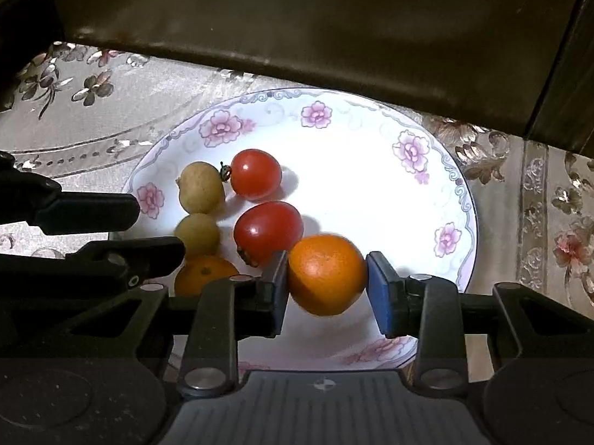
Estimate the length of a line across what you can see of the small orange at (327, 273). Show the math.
Actual span: about 2.7 cm
Edge pixels: (327, 234), (327, 315)
Apparent span = 315 - 234 = 81 px
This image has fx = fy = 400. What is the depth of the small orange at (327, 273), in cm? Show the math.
Distance from the camera = focal length * actual span / apparent span = 400 * 2.7 / 81 = 13.3 cm
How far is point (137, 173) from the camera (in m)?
0.205
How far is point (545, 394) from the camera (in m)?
0.048
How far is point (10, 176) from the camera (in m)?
0.119
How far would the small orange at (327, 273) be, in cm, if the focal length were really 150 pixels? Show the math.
Distance from the camera = focal length * actual span / apparent span = 150 * 2.7 / 81 = 5.0 cm
